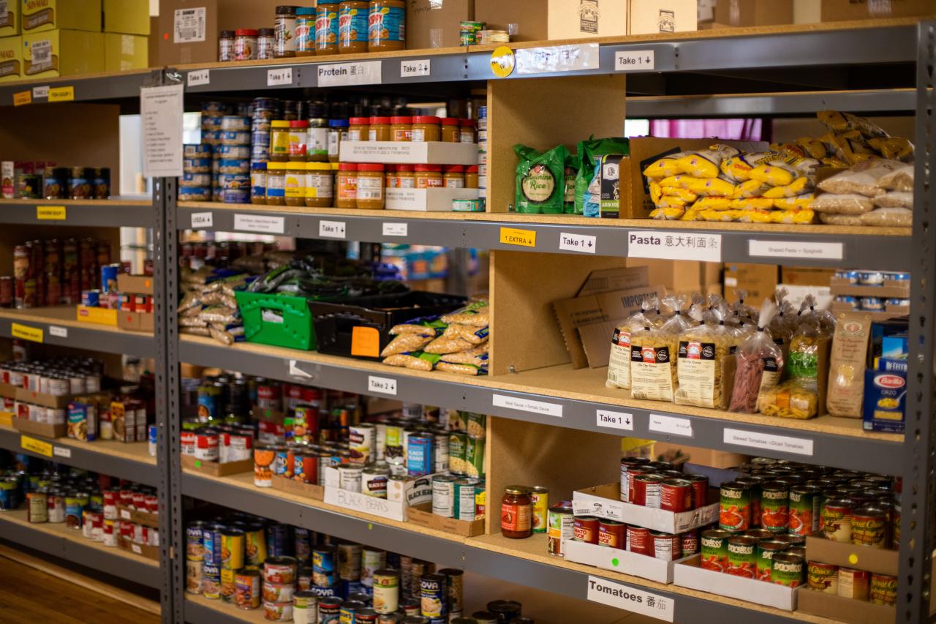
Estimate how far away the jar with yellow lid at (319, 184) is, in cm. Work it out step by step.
Edges: (319, 162), (319, 207)
Physical size ≈ 15.0 cm
Size in pixels = 207 − 162 = 45 px
Focal length ≈ 1030 px
Depth = focal length × physical size / size in pixels = 1030 × 15.0 / 45 = 343.3 cm
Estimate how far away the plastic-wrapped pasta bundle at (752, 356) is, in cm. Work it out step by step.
Edges: (768, 299), (752, 413)
Physical size ≈ 28.0 cm
Size in pixels = √((768 − 752)² + (413 − 299)²) = 115 px
Depth = focal length × physical size / size in pixels = 1030 × 28.0 / 115 = 250.8 cm
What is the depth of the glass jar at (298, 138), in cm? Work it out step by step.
Edges: (298, 120), (296, 160)
Physical size ≈ 13.7 cm
Size in pixels = √((298 − 296)² + (160 − 120)²) = 40 px
Depth = focal length × physical size / size in pixels = 1030 × 13.7 / 40 = 352.8 cm
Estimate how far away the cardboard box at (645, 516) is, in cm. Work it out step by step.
Edges: (571, 505), (718, 513)
Physical size ≈ 39.2 cm
Size in pixels = √((718 − 571)² + (513 − 505)²) = 147 px
Depth = focal length × physical size / size in pixels = 1030 × 39.2 / 147 = 274.7 cm
